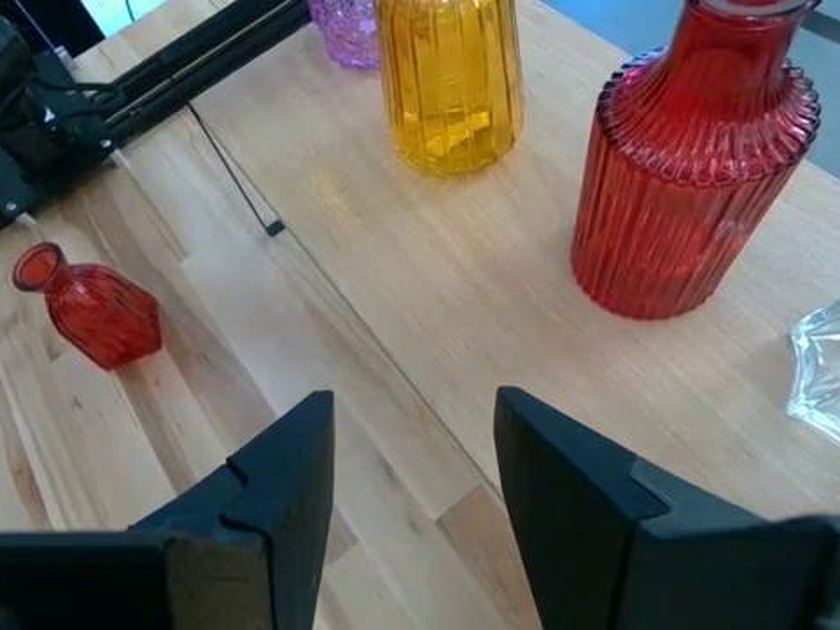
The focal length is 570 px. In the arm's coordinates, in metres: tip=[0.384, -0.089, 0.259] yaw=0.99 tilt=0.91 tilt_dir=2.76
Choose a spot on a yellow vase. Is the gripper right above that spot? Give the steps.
Yellow vase: pixel (447, 37)
Spot straight below the gripper: (492, 565)
Offset right in the image: about 0.012 m, ignoring height (the point only appears left of the landing spot because of the viewpoint)
Offset up in the image: about 0.167 m
Image right, in the arm's axes = (cos(yaw), sin(yaw)) = (cos(0.99), sin(0.99)) = (0.549, 0.836)
Image up, in the arm's axes = (-sin(yaw), cos(yaw)) = (-0.836, 0.549)
Move = offset right * image right + offset up * image up = 0.012 * (0.549, 0.836) + 0.167 * (-0.836, 0.549) = (-0.133, 0.102) m
Goal = tip + move = (0.384, -0.089) + (-0.133, 0.102) = (0.251, 0.013) m
Distance to move = sqrt((-0.133)^2 + 0.102^2) = 0.168 m
Lined up (within 0.02 m)? 0.168 >= 0.02, so no
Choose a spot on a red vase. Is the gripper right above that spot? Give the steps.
Red vase: pixel (707, 105)
Spot straight below the gripper: (492, 565)
Offset right in the image: about 0.080 m
Offset up in the image: about 0.087 m
Image right, in the arm's axes = (cos(yaw), sin(yaw)) = (cos(0.99), sin(0.99)) = (0.549, 0.836)
Image up, in the arm's axes = (-sin(yaw), cos(yaw)) = (-0.836, 0.549)
Move = offset right * image right + offset up * image up = 0.080 * (0.549, 0.836) + 0.087 * (-0.836, 0.549) = (-0.029, 0.115) m
Goal = tip + move = (0.384, -0.089) + (-0.029, 0.115) = (0.355, 0.026) m
Distance to move = sqrt((-0.029)^2 + 0.115^2) = 0.119 m
Lined up (within 0.02 m)? 0.119 >= 0.02, so no
